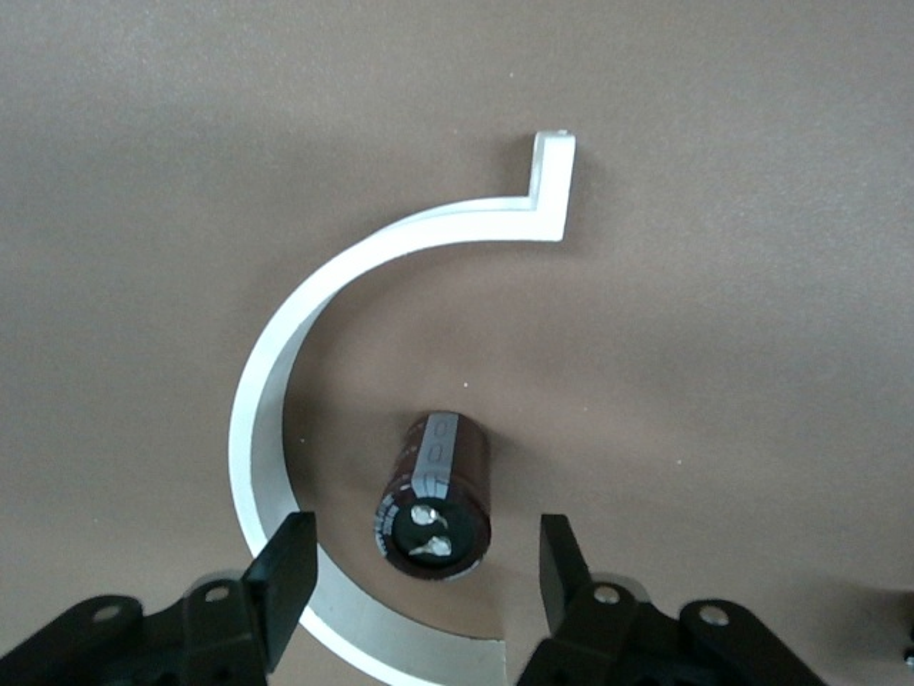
**Question:** For the curved white plastic bracket and the small dark cylindrical capacitor, whose distance to the camera is larger?
**Answer:** the curved white plastic bracket

**Question:** how wide the small dark cylindrical capacitor is in centimeters?
**Answer:** 2.7 cm

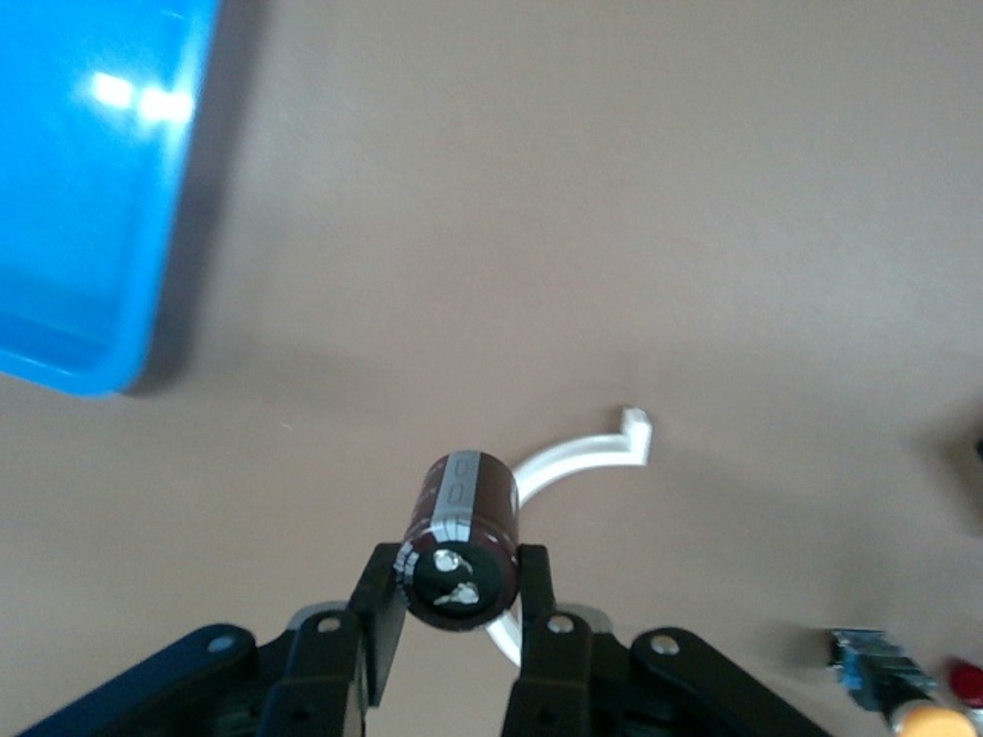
**Question:** For the curved white plastic bracket and the small dark cylindrical capacitor, whose distance to the camera is larger?
**Answer:** the curved white plastic bracket

